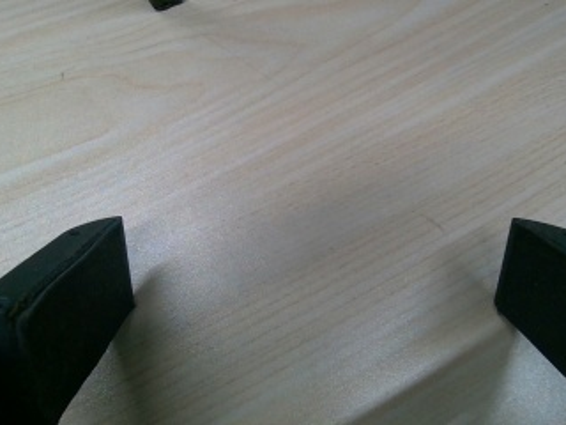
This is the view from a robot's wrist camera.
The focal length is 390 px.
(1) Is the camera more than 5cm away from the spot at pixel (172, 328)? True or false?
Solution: True
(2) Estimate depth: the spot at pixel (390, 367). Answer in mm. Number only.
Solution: 120
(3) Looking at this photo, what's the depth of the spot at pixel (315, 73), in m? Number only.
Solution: 0.178
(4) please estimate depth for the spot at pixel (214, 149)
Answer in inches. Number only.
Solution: 6.2
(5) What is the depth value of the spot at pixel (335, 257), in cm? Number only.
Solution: 13.7
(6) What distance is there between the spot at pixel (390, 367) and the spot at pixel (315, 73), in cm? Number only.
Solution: 12.8
